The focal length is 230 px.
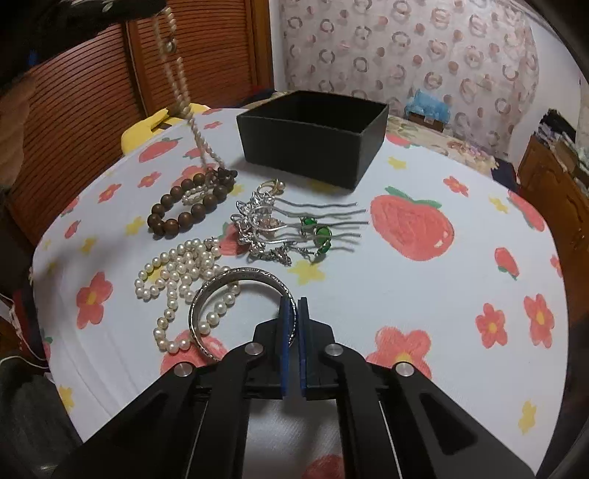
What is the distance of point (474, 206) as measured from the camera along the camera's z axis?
0.602 ft

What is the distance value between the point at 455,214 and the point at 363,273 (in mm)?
125

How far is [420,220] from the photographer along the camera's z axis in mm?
173

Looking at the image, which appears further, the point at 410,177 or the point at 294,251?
the point at 410,177

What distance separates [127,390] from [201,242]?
0.125m

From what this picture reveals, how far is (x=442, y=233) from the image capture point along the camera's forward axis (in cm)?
16.4

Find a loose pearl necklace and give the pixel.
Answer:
[177,269]

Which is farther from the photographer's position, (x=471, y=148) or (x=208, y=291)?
(x=471, y=148)

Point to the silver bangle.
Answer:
(236,291)

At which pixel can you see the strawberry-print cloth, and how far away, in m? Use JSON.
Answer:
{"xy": [423, 302], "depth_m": 0.128}

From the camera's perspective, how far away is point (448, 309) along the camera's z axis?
0.123 meters

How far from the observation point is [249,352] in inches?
3.02

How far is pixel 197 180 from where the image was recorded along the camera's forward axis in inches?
8.32

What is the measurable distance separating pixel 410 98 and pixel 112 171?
82.28 inches

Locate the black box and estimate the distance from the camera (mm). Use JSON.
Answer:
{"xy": [313, 140], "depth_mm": 177}

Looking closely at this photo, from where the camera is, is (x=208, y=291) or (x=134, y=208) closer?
(x=208, y=291)

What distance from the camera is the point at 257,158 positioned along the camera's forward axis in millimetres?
229

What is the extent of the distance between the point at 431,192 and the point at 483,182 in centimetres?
11.5

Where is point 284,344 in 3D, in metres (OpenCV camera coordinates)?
(-0.003, 0.038, 0.084)

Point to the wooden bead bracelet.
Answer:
[188, 204]

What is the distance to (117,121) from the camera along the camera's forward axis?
584mm

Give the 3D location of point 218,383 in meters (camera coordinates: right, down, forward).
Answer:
(-0.024, 0.043, 0.060)
